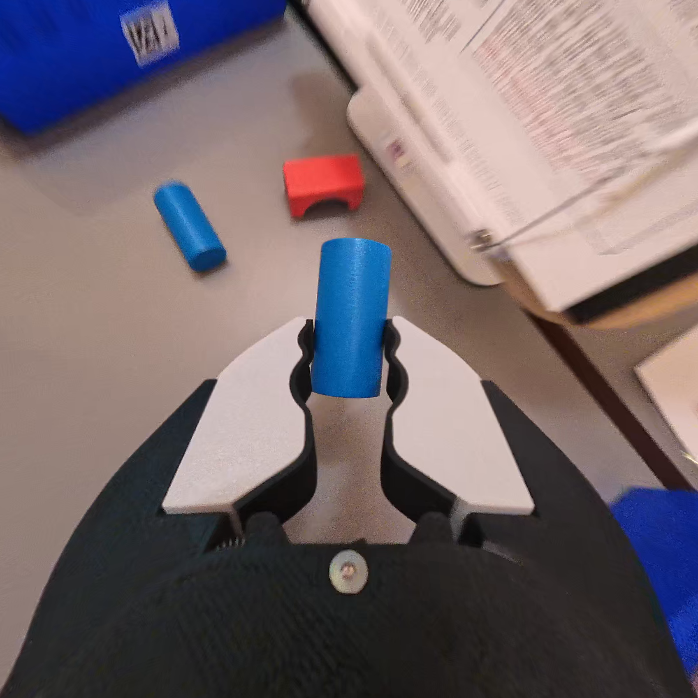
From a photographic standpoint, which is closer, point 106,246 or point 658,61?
point 658,61

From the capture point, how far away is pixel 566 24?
137 millimetres

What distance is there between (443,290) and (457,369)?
0.202 meters

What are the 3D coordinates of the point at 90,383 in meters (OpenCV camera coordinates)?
(-0.184, 0.024, 0.237)

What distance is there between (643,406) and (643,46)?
10.55 inches

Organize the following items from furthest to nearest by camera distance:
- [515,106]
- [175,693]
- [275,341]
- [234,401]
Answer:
[515,106], [275,341], [234,401], [175,693]

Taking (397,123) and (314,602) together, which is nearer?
(314,602)

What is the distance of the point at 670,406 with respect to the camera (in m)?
0.284

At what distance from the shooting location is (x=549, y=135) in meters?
0.153

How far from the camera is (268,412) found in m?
0.084

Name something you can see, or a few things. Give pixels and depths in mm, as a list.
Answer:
- grey tabletop (61, 352): 238 mm
- small blue cylindrical block (351, 309): 128 mm

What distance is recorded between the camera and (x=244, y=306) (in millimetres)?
262

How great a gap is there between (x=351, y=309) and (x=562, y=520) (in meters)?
0.090

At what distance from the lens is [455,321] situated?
0.920 feet

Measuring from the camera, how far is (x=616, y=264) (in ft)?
0.497

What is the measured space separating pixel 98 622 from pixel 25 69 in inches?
14.02

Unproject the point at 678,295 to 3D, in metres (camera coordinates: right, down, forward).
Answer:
(0.145, -0.024, 0.145)

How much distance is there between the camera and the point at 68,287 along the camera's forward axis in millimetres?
248
